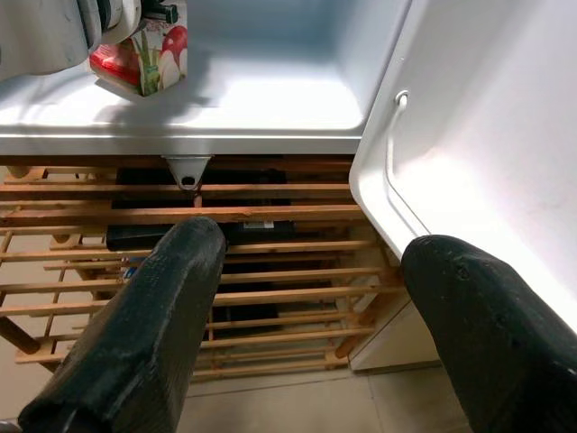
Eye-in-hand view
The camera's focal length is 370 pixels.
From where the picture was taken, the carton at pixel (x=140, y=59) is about 31.1 cm away.
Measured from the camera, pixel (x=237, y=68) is 37.9 cm away.
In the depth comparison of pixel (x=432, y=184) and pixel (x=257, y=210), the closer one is pixel (x=432, y=184).
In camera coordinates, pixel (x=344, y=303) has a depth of 73.0 cm.
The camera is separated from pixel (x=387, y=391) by 85.4 cm.
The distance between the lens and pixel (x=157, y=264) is 7.1 cm.
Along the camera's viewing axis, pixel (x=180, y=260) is 7.3 cm out.
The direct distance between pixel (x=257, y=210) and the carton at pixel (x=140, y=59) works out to 16.4 cm.
